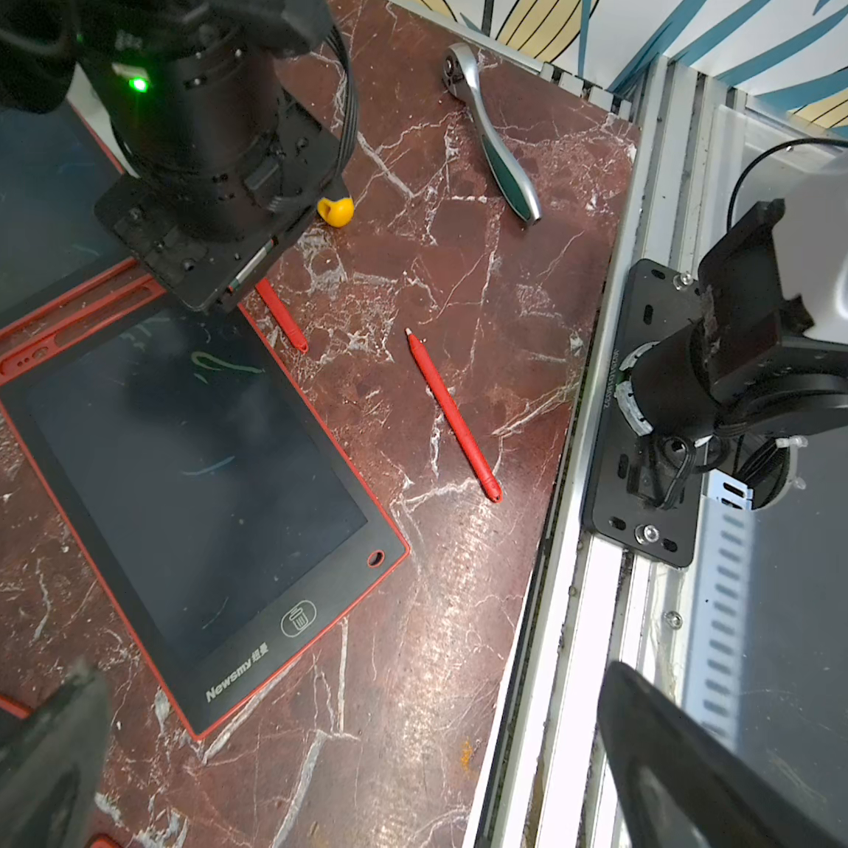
**Where does the red stylus located at (x=415, y=345) sit laterally compared with the fingertips, in centimeters? Roughly is fine.**
4 centimetres right.

**Please report the left/right offset of the tablet located at (x=238, y=536) from the gripper. Report lengths in centimeters. Roughly is fine.**
6 centimetres left.

**How far does the hand need to go straight ahead to be even with the red stylus located at (x=415, y=345), in centimeters? Roughly is fine.**
Approx. 25 centimetres.

